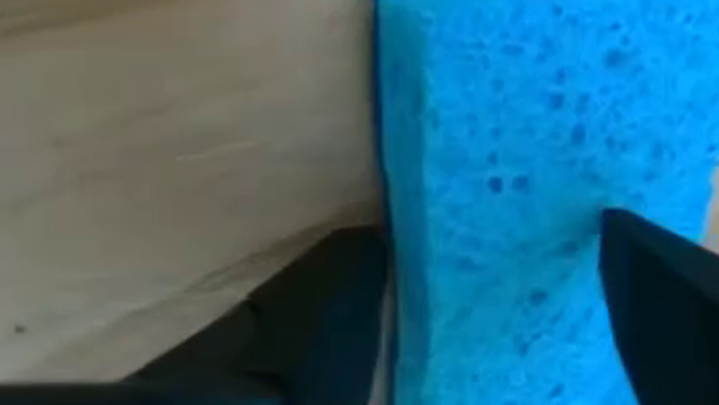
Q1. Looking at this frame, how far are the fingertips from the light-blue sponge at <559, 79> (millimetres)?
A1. It measures 32 millimetres.

